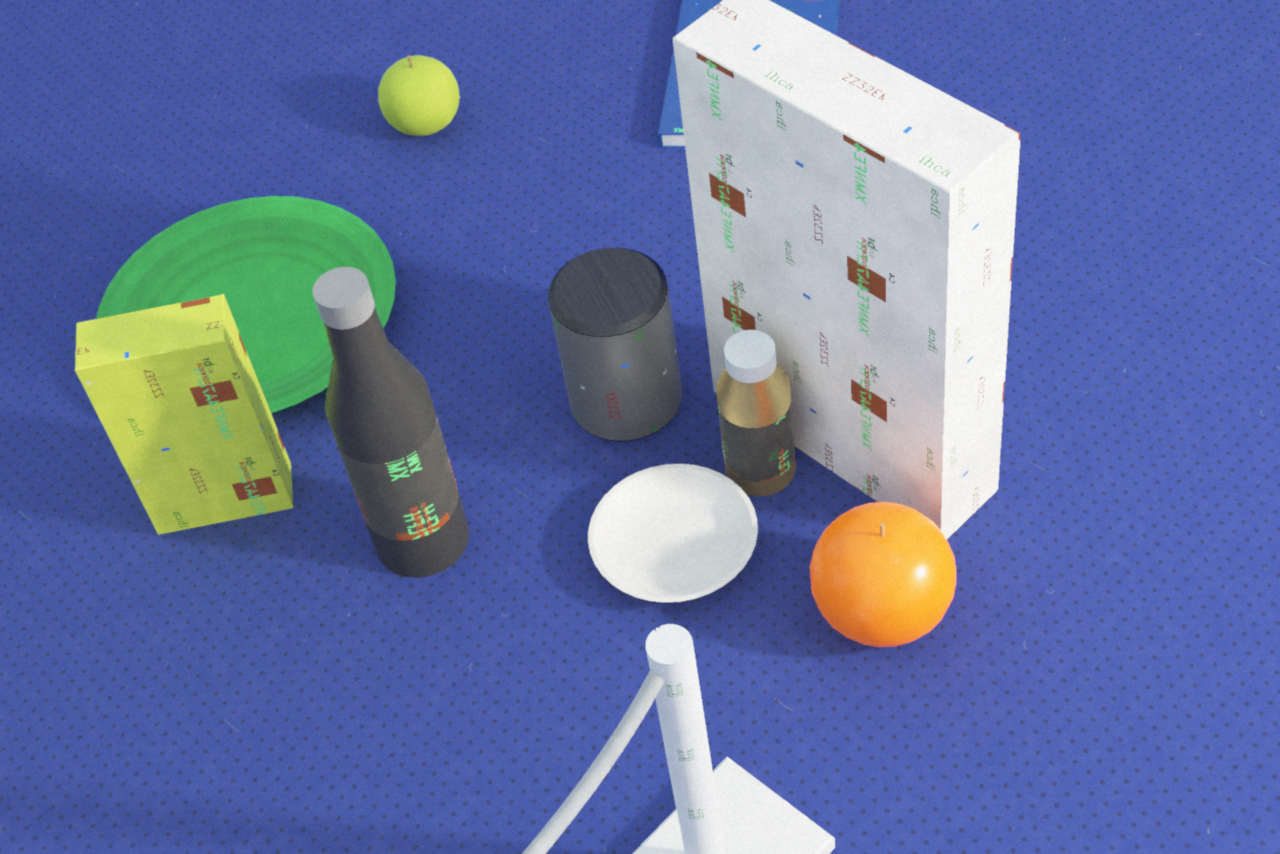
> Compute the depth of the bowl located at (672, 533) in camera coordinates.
In this image, the depth of the bowl located at (672, 533) is roughly 119.7 centimetres.
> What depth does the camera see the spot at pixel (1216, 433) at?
In camera coordinates, the spot at pixel (1216, 433) has a depth of 120.7 centimetres.
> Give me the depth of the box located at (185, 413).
Judging by eye, the box located at (185, 413) is 116.1 centimetres from the camera.
